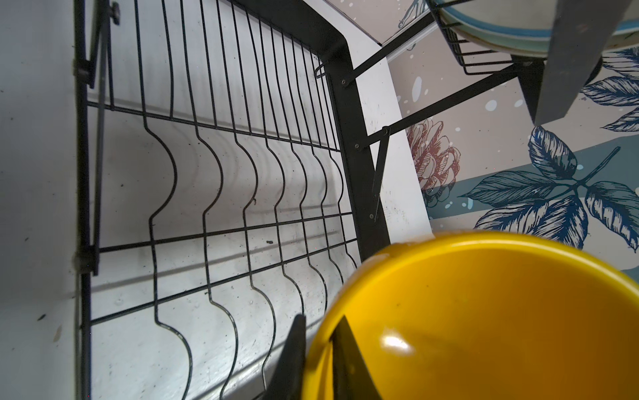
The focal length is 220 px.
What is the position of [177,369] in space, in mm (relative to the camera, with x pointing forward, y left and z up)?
(162, 102, -117)

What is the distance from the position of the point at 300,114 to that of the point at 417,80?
1.757 feet

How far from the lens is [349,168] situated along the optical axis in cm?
32.9

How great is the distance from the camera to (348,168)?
32.9 centimetres

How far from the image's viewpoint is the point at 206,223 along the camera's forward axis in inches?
7.37

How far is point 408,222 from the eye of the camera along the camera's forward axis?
520 mm

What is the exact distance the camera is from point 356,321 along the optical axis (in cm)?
10.6

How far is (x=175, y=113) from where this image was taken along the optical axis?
0.18 metres

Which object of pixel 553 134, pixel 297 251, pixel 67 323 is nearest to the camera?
pixel 67 323

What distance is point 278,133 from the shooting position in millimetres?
257

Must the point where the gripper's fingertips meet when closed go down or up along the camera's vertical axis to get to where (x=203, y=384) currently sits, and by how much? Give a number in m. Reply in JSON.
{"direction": "down", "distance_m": 0.083}

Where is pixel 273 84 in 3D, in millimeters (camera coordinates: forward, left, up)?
(271, 54, 124)

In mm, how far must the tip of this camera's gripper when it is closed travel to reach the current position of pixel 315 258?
186

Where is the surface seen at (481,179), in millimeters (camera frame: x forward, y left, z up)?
(582, -425, 39)

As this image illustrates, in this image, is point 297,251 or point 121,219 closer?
point 121,219

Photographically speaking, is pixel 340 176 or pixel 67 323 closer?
pixel 67 323

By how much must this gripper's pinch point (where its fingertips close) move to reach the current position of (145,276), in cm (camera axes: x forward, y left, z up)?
(6.4, 12.1, -0.2)

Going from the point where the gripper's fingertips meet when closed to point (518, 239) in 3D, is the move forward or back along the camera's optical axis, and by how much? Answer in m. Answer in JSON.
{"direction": "back", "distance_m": 0.020}

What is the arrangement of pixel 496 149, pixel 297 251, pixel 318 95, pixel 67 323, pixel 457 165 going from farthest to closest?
pixel 457 165 > pixel 496 149 > pixel 318 95 > pixel 297 251 > pixel 67 323

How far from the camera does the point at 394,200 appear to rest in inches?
19.48

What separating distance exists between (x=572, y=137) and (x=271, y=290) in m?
0.66

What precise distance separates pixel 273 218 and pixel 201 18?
0.19 meters

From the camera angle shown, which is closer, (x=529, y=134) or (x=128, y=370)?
(x=128, y=370)

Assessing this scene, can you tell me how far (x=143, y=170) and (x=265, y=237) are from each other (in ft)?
0.37

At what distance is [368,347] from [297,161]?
0.672 feet

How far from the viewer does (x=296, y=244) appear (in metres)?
0.26

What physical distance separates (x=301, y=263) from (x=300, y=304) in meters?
0.04
